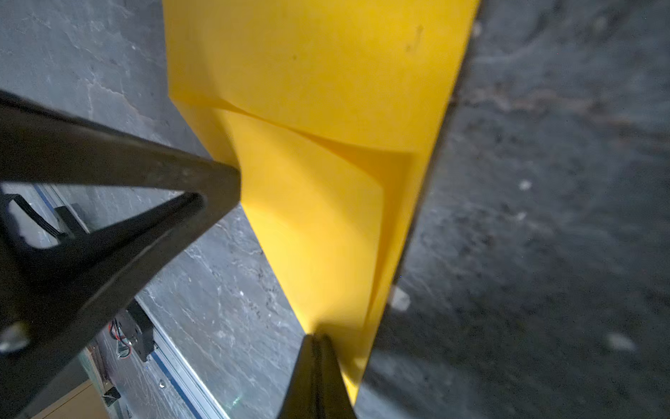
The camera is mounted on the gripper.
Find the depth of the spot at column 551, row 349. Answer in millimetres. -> 56 millimetres
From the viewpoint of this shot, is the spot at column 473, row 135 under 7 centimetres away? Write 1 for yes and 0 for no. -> 1
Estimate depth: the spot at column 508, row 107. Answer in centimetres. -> 4.8 centimetres
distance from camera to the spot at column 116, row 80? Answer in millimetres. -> 119 millimetres
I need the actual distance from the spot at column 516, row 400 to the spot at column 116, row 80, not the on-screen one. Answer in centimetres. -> 20.3 centimetres
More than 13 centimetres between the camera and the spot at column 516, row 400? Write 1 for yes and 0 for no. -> 0
